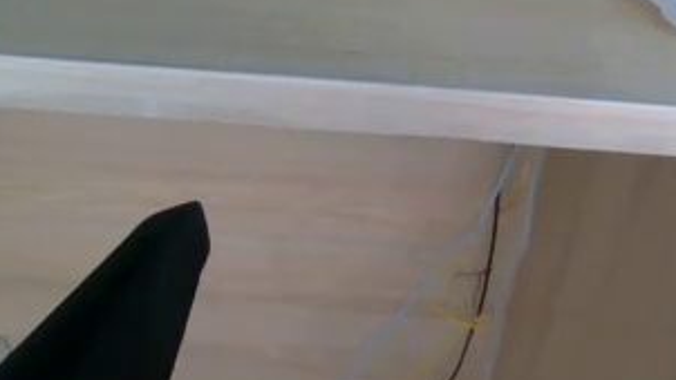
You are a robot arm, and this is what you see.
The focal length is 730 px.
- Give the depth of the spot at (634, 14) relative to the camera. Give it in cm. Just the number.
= 27.3
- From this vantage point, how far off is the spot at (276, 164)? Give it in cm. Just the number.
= 86.7
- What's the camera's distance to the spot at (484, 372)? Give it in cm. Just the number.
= 102.7
